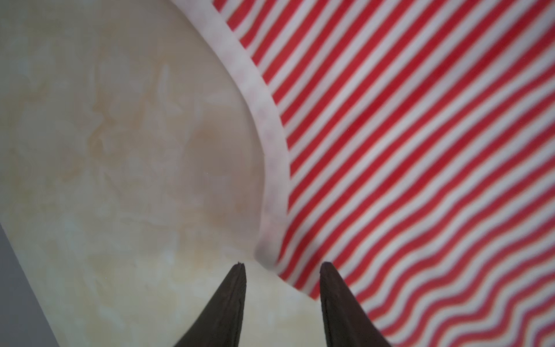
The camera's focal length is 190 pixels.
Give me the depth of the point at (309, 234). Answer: 106 mm
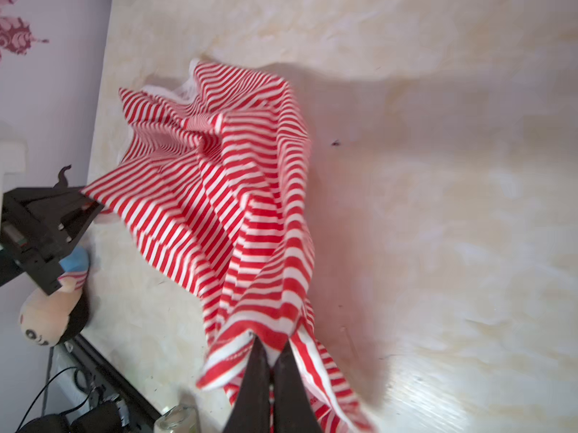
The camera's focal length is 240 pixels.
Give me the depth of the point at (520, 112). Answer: 201 mm
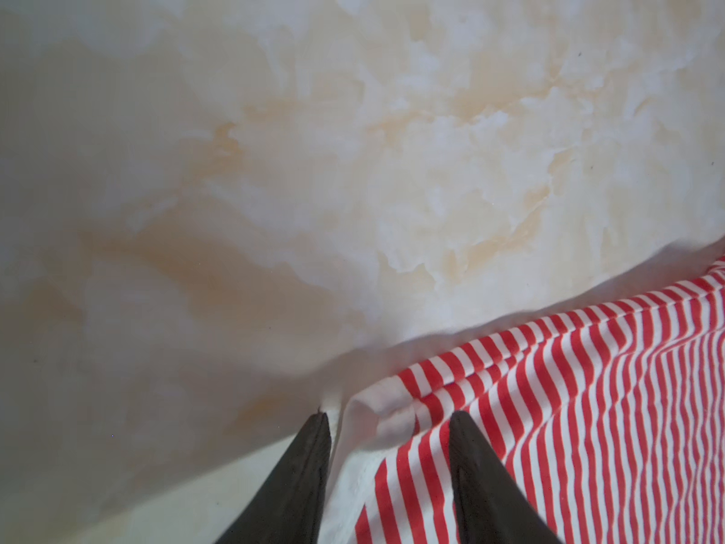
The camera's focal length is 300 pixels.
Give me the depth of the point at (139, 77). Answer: 83 mm
